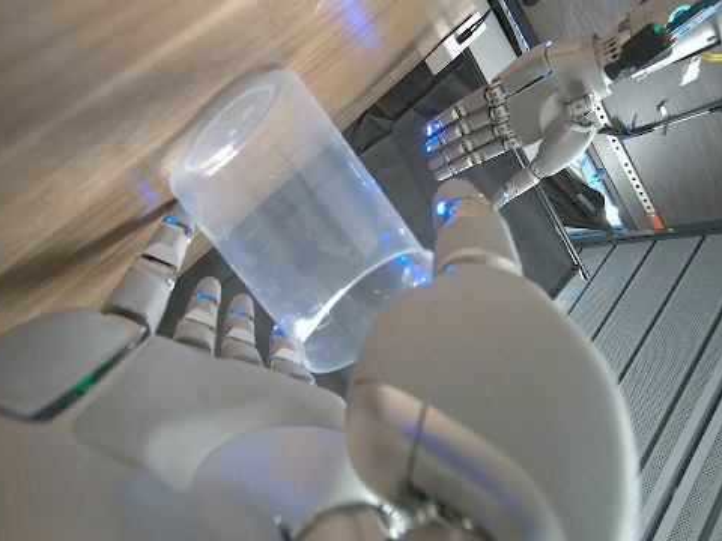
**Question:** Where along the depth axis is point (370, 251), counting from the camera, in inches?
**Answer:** 4.9 inches

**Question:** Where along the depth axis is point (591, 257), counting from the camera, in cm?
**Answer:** 228.9 centimeters

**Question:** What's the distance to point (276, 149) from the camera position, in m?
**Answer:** 0.117 meters

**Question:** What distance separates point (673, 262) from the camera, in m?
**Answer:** 1.935 meters

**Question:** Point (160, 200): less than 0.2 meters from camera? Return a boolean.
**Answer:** True

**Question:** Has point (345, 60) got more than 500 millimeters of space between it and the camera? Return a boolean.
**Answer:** False

